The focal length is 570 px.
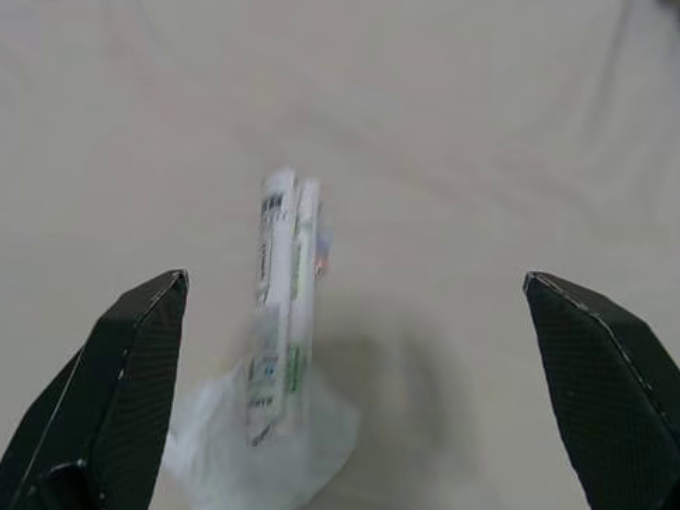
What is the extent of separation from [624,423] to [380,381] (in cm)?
23.1

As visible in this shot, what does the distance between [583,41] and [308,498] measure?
14.61 inches

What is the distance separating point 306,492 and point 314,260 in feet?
0.399

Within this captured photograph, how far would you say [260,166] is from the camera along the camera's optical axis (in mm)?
370

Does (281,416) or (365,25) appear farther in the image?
(365,25)

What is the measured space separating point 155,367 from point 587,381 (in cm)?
6.7

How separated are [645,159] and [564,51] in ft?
0.338

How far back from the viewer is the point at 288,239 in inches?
13.41

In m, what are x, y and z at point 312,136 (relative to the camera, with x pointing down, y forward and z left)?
(-0.080, 0.381, 0.019)

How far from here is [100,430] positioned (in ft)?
0.228

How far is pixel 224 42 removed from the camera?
42.0 centimetres

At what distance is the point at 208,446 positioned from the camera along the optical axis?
28.9 centimetres

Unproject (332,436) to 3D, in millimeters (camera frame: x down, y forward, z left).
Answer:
(90, 294, 4)

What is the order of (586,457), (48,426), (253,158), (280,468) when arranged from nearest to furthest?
(48,426) < (586,457) < (280,468) < (253,158)

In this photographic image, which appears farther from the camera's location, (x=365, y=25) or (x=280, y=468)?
(x=365, y=25)

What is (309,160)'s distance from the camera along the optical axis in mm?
372

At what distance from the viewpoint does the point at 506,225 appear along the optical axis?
35.7 centimetres

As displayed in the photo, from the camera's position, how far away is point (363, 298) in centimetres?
32.9

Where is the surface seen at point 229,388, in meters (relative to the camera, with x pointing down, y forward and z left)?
(0.069, 0.301, 0.058)

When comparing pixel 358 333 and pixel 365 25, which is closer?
pixel 358 333

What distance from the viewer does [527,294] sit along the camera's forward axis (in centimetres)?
12.2

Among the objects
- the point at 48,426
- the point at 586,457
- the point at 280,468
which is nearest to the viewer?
the point at 48,426

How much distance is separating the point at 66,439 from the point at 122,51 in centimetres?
41.0
